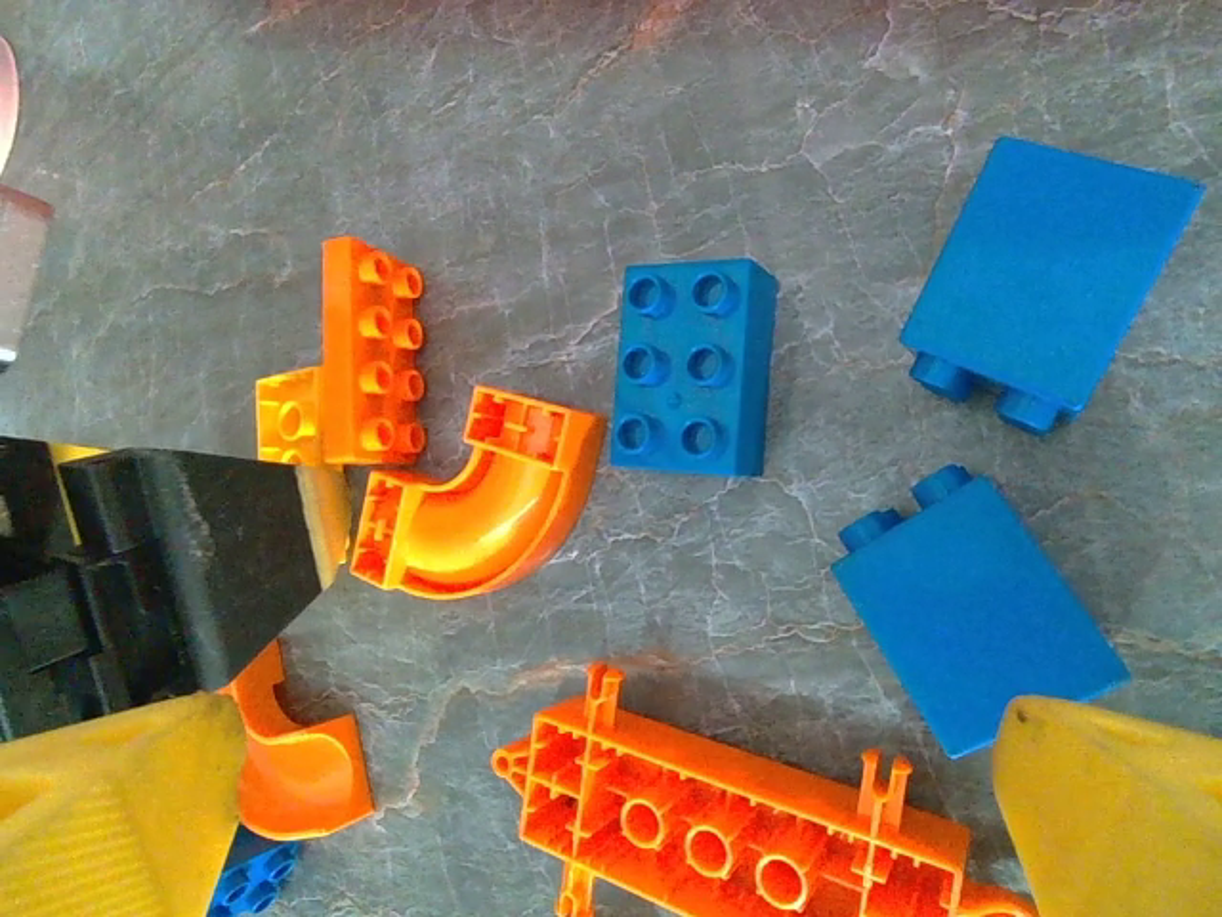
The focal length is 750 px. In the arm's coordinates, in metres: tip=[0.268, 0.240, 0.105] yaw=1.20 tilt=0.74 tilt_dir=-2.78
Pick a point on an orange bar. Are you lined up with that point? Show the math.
Orange bar: pixel (711, 830)
Where the gripper would land if lowered vertically: (827, 631)
Gap right in the picture ≈ -0.019 m
Gap up in the picture ≈ -0.040 m
Picture right, in the arm's axes = (cos(yaw), sin(yaw)) = (cos(1.20), sin(1.20)) = (0.362, 0.932)
Picture up, in the arm's axes = (-sin(yaw), cos(yaw)) = (-0.932, 0.362)
Move = gap right × picture right + gap up × picture up = -0.019 × (0.362, 0.932) + (-0.040) × (-0.932, 0.362) = (0.030, -0.032) m
Goal = tip + move = (0.268, 0.240) + (0.030, -0.032) = (0.298, 0.208) m
Distance to move = √(0.030² + (-0.032)²) = 0.044 m
Lined up (within 0.02 m)? 0.044 ≥ 0.02, so no
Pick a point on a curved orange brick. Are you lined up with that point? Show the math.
Curved orange brick: pixel (464, 535)
Where the gripper would land if lowered vertically: (827, 631)
Gap right in the picture ≈ -0.095 m
Gap up in the picture ≈ 0.020 m
Picture right, in the arm's axes = (cos(yaw), sin(yaw)) = (cos(1.20), sin(1.20)) = (0.362, 0.932)
Picture up, in the arm's axes = (-sin(yaw), cos(yaw)) = (-0.932, 0.362)
Move = gap right × picture right + gap up × picture up = -0.095 × (0.362, 0.932) + 0.020 × (-0.932, 0.362) = (-0.053, -0.081) m
Goal = tip + move = (0.268, 0.240) + (-0.053, -0.081) = (0.215, 0.159) m
Distance to move = √((-0.053)² + (-0.081)²) = 0.097 m
Lined up (within 0.02 m)? 0.097 ≥ 0.02, so no
